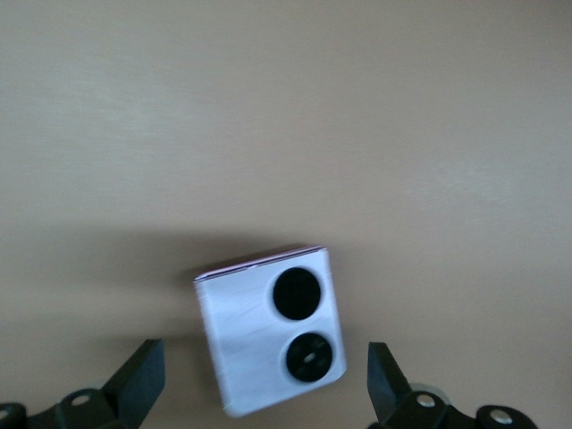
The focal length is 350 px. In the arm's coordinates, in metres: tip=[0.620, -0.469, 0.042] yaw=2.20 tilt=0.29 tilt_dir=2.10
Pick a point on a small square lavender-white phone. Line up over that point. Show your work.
Small square lavender-white phone: at (269, 340)
Spot straight below the gripper: (264, 342)
Gap right in the picture ≈ 0.003 m
Gap up in the picture ≈ 0.000 m
Picture right, in the arm's axes = (cos(yaw), sin(yaw)) = (cos(2.20), sin(2.20)) = (-0.589, 0.808)
Picture up, in the arm's axes = (-sin(yaw), cos(yaw)) = (-0.808, -0.589)
Move = gap right × picture right + gap up × picture up = 0.003 × (-0.589, 0.808) + 0.000 × (-0.808, -0.589) = (-0.002, 0.002) m
Target = tip + move = (0.620, -0.469) + (-0.002, 0.002) = (0.618, -0.467) m
Length of the move = √((-0.002)² + 0.002²) = 0.003 m
Already lined up (within 0.02 m)? 0.003 < 0.02, so yes
